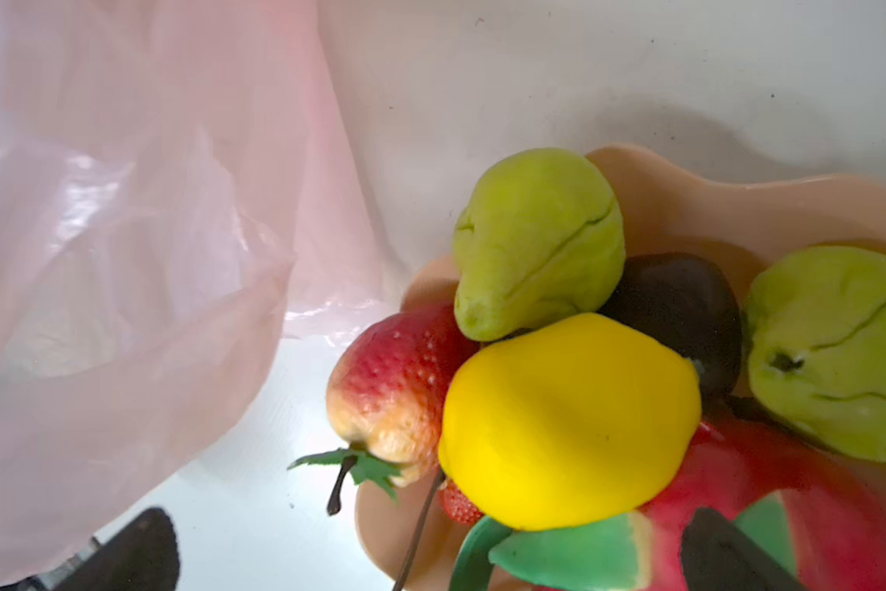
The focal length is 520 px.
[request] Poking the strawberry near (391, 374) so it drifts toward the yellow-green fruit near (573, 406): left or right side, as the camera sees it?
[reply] Left
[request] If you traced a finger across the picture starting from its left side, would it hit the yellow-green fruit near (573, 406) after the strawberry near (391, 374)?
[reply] Yes
